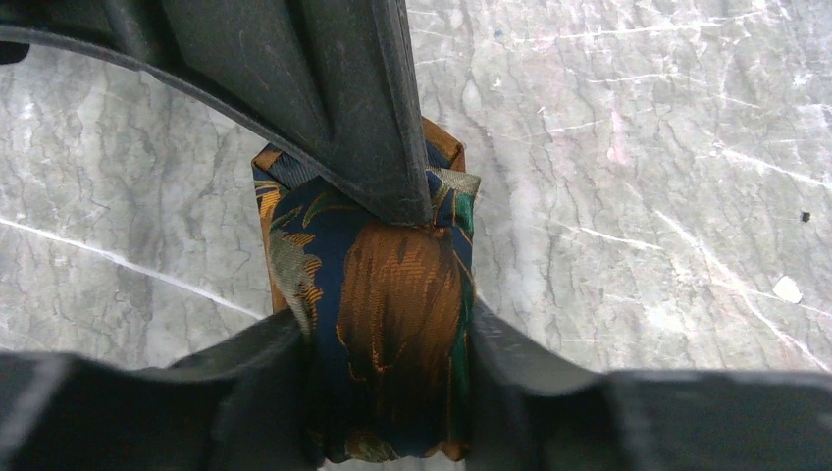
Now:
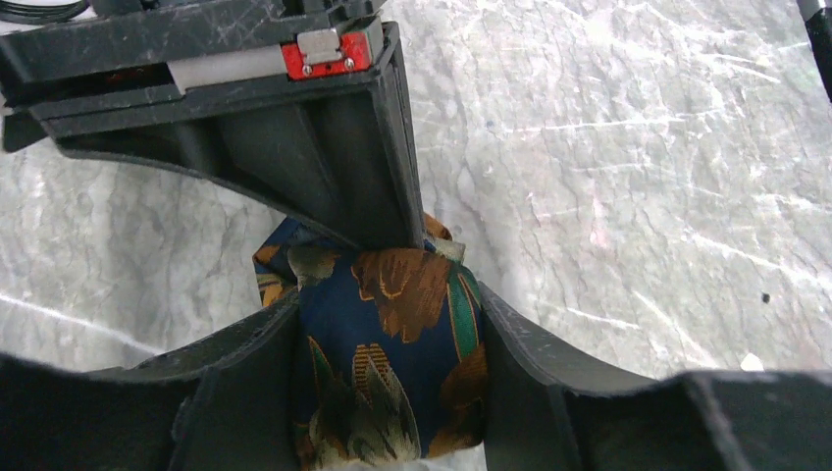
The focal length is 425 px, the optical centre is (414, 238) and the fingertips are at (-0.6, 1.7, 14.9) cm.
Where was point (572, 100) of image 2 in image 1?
[590, 6]
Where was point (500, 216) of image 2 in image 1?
[509, 131]
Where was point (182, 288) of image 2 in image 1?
[175, 209]
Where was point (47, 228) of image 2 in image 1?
[38, 150]
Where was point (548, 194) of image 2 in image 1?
[562, 108]
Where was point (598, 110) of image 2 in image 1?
[619, 16]
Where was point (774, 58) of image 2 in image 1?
out of view
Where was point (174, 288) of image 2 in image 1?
[166, 209]
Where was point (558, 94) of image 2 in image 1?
[575, 0]
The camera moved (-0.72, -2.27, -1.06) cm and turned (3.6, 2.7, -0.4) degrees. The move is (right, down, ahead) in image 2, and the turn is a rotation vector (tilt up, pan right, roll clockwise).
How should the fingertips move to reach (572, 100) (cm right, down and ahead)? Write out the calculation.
Same point in image 1: (590, 6)
Lens distortion: small
Corrected for the turn = (590, 6) rotated by (-3.6, -2.7, 0.4) degrees = (563, 44)
Parallax in y = 44 - 100 = -56 px
Pixels from centre = 44 - 238 = -194 px
Depth = (focal length * move down - pixels from centre * move ahead) / parallax = (425 * (-2.27) - (-194) * (-1.06)) / (-56) = (-964.75 - 205.64) / (-56) = -1170.39 / (-56) = 20.9 cm
Right of the camera = (x - centre x) * depth / focal length = (572 - 414) * 20.9 / 425 = 7.8 cm
Down from the camera = (y - centre y) * depth / focal length = (100 - 238) * 20.9 / 425 = -6.8 cm
Offset = (right, down, depth) - fingertips = (7.8, -6.8, 20.9) - (-0.6, 1.7, 14.9) = (8.4, -8.5, 6.0) cm
Between the fingers? no
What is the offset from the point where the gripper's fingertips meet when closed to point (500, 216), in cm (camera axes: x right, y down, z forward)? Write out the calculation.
Same point in image 1: (509, 131)
Lens distortion: small
Corrected for the turn = (509, 131) rotated by (-3.6, -2.7, 0.4) degrees = (488, 160)
Parallax in y = 160 - 216 = -56 px
Pixels from centre = 160 - 238 = -78 px
Depth = (focal length * move down - pixels from centre * move ahead) / parallax = (425 * (-2.27) - (-78) * (-1.06)) / (-56) = (-964.75 - 82.68) / (-56) = -1047.43 / (-56) = 18.7 cm
Right of the camera = (x - centre x) * depth / focal length = (500 - 414) * 18.7 / 425 = 3.8 cm
Down from the camera = (y - centre y) * depth / focal length = (216 - 238) * 18.7 / 425 = -1.0 cm
Offset = (right, down, depth) - fingertips = (3.8, -1.0, 18.7) - (-0.6, 1.7, 14.9) = (4.4, -2.7, 3.8) cm
Between the fingers? no
